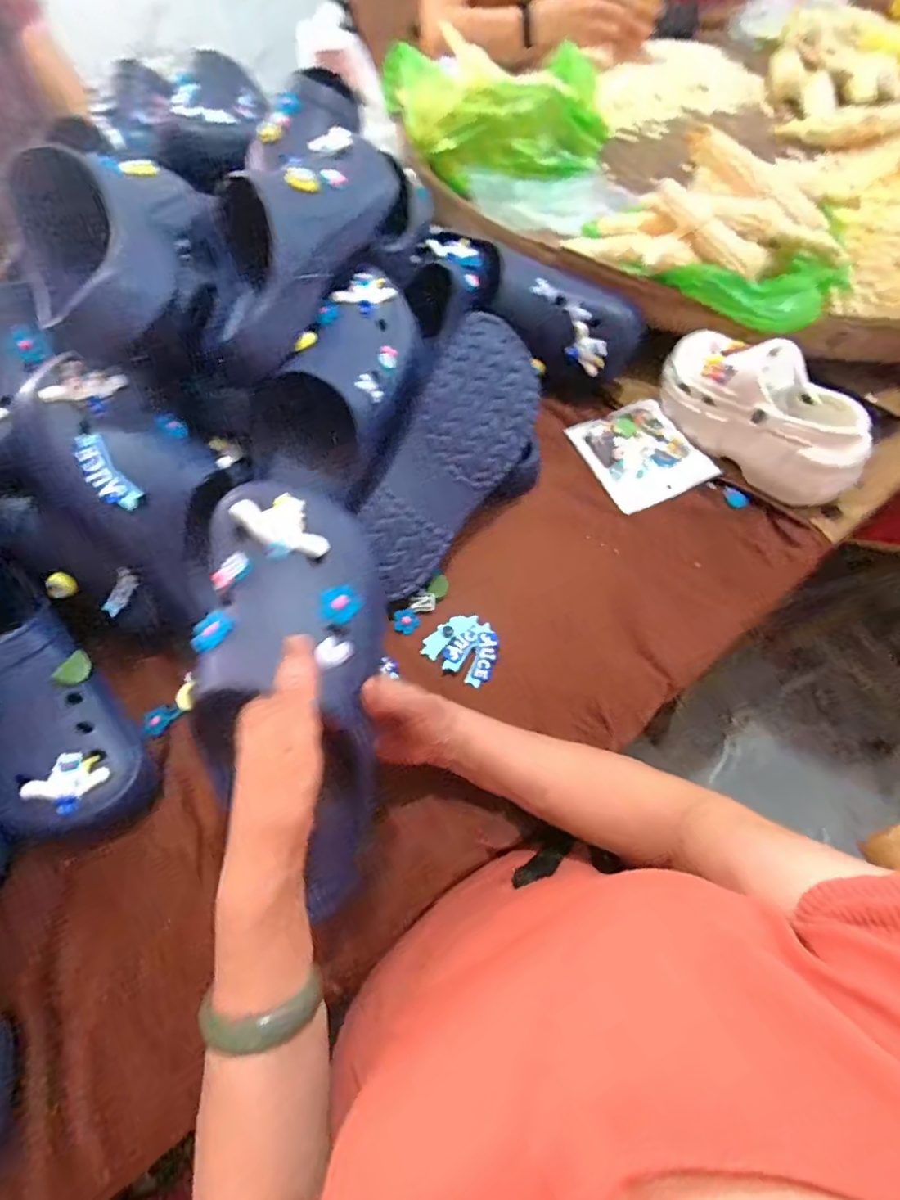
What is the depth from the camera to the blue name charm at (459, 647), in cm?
53.7
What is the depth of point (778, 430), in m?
0.569
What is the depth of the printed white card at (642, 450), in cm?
65.4
